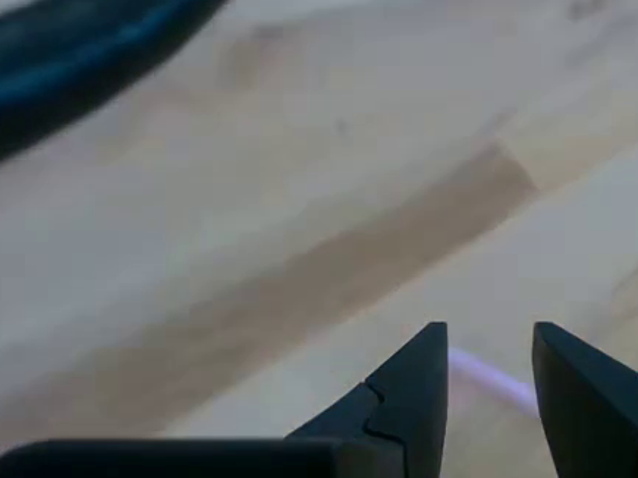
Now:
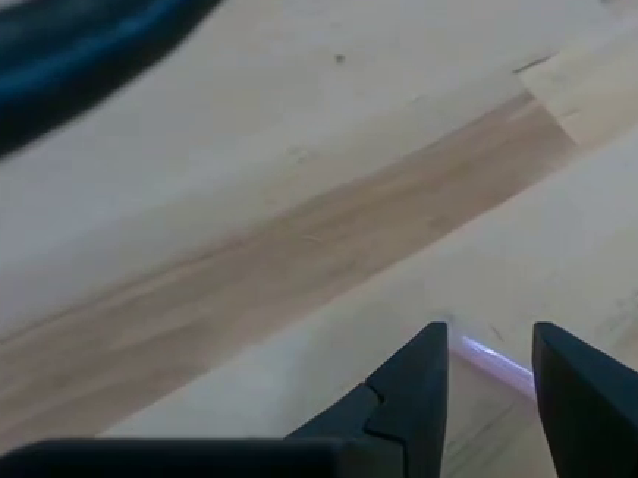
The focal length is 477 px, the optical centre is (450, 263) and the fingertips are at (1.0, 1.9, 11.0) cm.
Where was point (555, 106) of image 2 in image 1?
[518, 158]
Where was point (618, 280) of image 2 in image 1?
[573, 297]
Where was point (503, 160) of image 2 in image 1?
[475, 205]
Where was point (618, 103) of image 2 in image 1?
[573, 152]
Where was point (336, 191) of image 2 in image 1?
[339, 236]
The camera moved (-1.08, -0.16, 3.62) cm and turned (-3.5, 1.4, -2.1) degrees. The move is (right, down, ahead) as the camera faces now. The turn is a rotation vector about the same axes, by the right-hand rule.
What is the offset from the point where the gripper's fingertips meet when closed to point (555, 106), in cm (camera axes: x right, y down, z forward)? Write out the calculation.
Same point in image 1: (518, 158)
Lens distortion: small
With the camera's turn undone = (518, 158) rotated by (3.5, -1.4, 2.1) degrees = (511, 130)
Parallax in x = 511 - 555 = -44 px
Pixels from centre = 511 - 450 = 61 px
Depth = (focal length × move right - pixels from centre × move ahead) / parallax = (477 × (-1.08) - 61 × 3.62) / (-44) = (-515.16 - 220.82) / (-44) = -735.98 / (-44) = 16.7 cm
Right of the camera = (x - centre x) × depth / focal length = (555 - 450) × 16.7 / 477 = 3.7 cm
Down from the camera = (y - centre y) × depth / focal length = (106 - 263) × 16.7 / 477 = -5.5 cm
Offset = (right, down, depth) - fingertips = (3.7, -5.5, 16.7) - (1.0, 1.9, 11.0) = (2.7, -7.4, 5.7) cm
Between the fingers? no
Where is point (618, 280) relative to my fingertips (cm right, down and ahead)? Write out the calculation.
Same point in image 1: (573, 297)
Lens distortion: small
With the camera's turn undone = (573, 297) rotated by (3.5, -1.4, 2.1) degrees = (560, 272)
Parallax in x = 560 - 618 = -58 px
Pixels from centre = 560 - 450 = 110 px
Depth = (focal length × move right - pixels from centre × move ahead) / parallax = (477 × (-1.08) - 110 × 3.62) / (-58) = (-515.16 - 398.2) / (-58) = -913.36 / (-58) = 15.7 cm
Right of the camera = (x - centre x) × depth / focal length = (618 - 450) × 15.7 / 477 = 5.5 cm
Down from the camera = (y - centre y) × depth / focal length = (280 - 263) × 15.7 / 477 = 0.6 cm
Offset = (right, down, depth) - fingertips = (5.5, 0.6, 15.7) - (1.0, 1.9, 11.0) = (4.5, -1.3, 4.7) cm
Between the fingers? no
